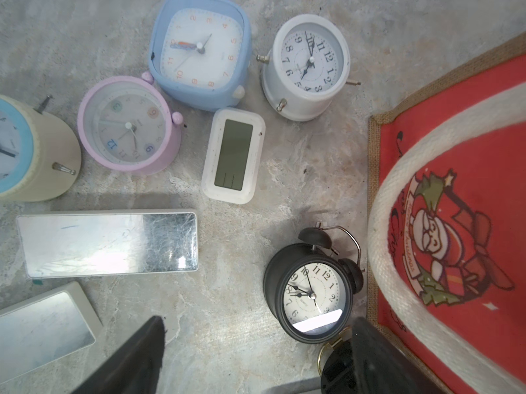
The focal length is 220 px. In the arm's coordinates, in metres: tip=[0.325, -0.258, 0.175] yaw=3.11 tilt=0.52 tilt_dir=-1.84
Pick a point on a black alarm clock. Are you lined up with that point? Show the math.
Black alarm clock: pixel (312, 283)
Where the gripper would land: (244, 251)
Gap right in the image ~ 0.067 m
Gap up in the image ~ -0.027 m
Image right, in the arm's axes = (cos(yaw), sin(yaw)) = (cos(3.11), sin(3.11)) = (-1.000, 0.032)
Image up, in the arm's axes = (-sin(yaw), cos(yaw)) = (-0.032, -1.000)
Move = gap right * image right + gap up * image up = 0.067 * (-1.000, 0.032) + (-0.027) * (-0.032, -1.000) = (-0.066, 0.029) m
Target = tip + move = (0.325, -0.258) + (-0.066, 0.029) = (0.259, -0.229) m
Distance to move = sqrt((-0.066)**2 + 0.029**2) = 0.072 m
Lined up (within 0.02 m)? 0.072 >= 0.02, so no
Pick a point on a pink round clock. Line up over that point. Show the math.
Pink round clock: pixel (130, 131)
Where the gripper would land: (244, 251)
Gap right in the image ~ -0.113 m
Gap up in the image ~ 0.118 m
Image right, in the arm's axes = (cos(yaw), sin(yaw)) = (cos(3.11), sin(3.11)) = (-1.000, 0.032)
Image up, in the arm's axes = (-sin(yaw), cos(yaw)) = (-0.032, -1.000)
Move = gap right * image right + gap up * image up = -0.113 * (-1.000, 0.032) + 0.118 * (-0.032, -1.000) = (0.109, -0.122) m
Target = tip + move = (0.325, -0.258) + (0.109, -0.122) = (0.434, -0.380) m
Distance to move = sqrt(0.109**2 + (-0.122)**2) = 0.164 m
Lined up before the move (within 0.02 m)? 0.164 >= 0.02, so no
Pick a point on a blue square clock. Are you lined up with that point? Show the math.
Blue square clock: pixel (200, 47)
Where the gripper would land: (244, 251)
Gap right in the image ~ -0.044 m
Gap up in the image ~ 0.190 m
Image right, in the arm's axes = (cos(yaw), sin(yaw)) = (cos(3.11), sin(3.11)) = (-1.000, 0.032)
Image up, in the arm's axes = (-sin(yaw), cos(yaw)) = (-0.032, -1.000)
Move = gap right * image right + gap up * image up = -0.044 * (-1.000, 0.032) + 0.190 * (-0.032, -1.000) = (0.038, -0.191) m
Target = tip + move = (0.325, -0.258) + (0.038, -0.191) = (0.363, -0.449) m
Distance to move = sqrt(0.038**2 + (-0.191)**2) = 0.195 m
Lined up (within 0.02 m)? 0.195 >= 0.02, so no
